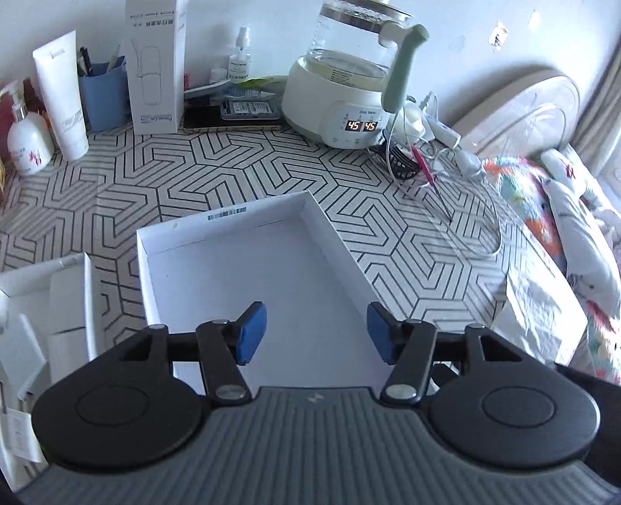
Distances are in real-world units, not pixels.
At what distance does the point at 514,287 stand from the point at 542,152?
5.199ft

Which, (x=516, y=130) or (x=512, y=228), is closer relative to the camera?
(x=512, y=228)

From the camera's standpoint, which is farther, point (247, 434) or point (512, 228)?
point (512, 228)

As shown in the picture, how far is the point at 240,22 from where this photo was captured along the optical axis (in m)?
0.376

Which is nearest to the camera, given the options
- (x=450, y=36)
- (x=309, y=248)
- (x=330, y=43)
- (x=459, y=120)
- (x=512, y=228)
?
(x=309, y=248)

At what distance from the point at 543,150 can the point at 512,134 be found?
679 millimetres

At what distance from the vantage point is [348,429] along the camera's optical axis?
5.0cm

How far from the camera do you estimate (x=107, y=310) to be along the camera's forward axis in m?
0.210

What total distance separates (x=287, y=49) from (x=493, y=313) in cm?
54.3

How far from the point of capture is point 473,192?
461mm

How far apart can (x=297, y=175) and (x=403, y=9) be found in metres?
0.476

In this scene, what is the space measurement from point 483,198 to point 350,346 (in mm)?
404

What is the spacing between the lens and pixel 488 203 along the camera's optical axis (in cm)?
46.1

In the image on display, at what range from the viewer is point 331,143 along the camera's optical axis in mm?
405

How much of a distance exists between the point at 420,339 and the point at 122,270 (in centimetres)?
27.1

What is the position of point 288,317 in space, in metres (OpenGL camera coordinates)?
(-0.021, -0.064, -0.233)

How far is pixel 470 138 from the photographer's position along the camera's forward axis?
82.3 centimetres

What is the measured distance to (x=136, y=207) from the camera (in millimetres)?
286

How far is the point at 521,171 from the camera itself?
1.046 meters

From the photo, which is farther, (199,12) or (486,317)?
(199,12)

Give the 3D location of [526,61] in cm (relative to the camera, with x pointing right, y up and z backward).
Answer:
(81.5, 68.7, -71.9)

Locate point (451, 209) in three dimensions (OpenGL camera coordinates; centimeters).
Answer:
(21.6, 4.9, -41.6)

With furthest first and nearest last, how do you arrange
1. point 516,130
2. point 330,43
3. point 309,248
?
point 516,130
point 330,43
point 309,248
